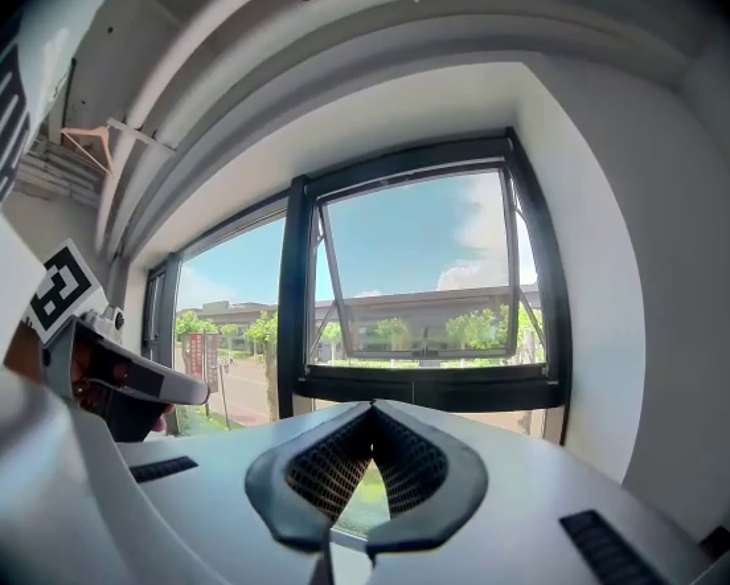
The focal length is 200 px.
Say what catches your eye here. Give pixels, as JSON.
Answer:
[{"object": "open sash", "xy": [422, 277]}]

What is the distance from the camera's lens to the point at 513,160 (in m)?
0.515

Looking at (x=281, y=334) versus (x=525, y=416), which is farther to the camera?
(x=281, y=334)

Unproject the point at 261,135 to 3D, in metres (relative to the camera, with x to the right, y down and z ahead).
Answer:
(-0.398, -0.598, 0.614)

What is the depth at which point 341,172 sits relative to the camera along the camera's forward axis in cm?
77.4

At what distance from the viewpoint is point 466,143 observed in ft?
1.916

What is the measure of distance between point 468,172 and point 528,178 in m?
0.222

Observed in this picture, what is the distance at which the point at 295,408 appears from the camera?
66.5cm

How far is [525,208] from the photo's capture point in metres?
0.499

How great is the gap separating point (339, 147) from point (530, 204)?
2.326ft

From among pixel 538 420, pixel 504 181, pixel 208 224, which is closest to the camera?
pixel 538 420

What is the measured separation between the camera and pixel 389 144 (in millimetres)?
681

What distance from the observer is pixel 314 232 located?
2.702ft

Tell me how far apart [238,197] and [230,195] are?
4.5cm

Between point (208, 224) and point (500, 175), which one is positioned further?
point (208, 224)

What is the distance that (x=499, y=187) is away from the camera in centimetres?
63.0

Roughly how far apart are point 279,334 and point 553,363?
0.903m

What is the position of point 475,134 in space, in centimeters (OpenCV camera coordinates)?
(40.2, -59.7, 58.0)
